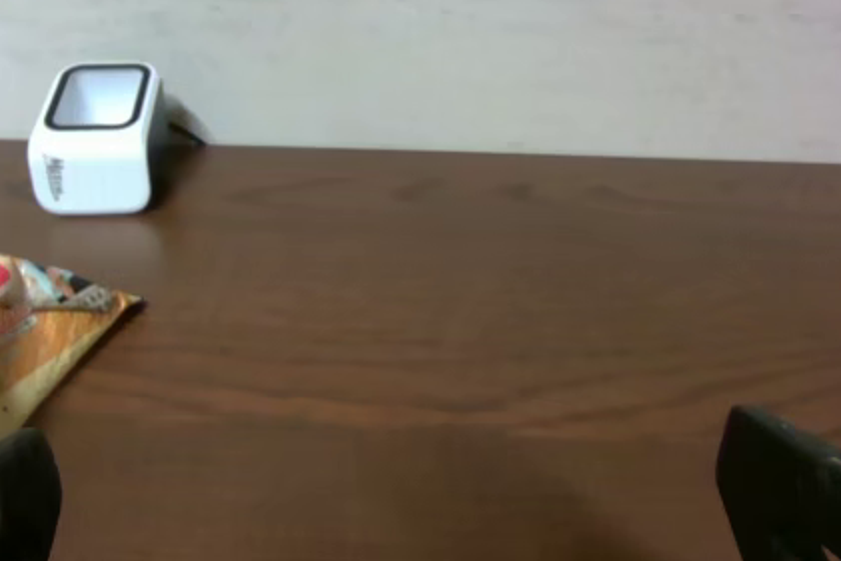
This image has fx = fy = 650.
Q: Does the end effector need a leftward or rightward shift to align with the snack bag at (0, 322)? Use a full sentence.
A: Relative to my fingers, the snack bag at (0, 322) is on my left.
Q: From the tips of the fingers, how far forward along the approach axis is the snack bag at (0, 322)? [inches] No need to be exact. Use a full sentence.
A: Along the tool axis, the snack bag at (0, 322) sits beyond the tool tip by 8 inches.
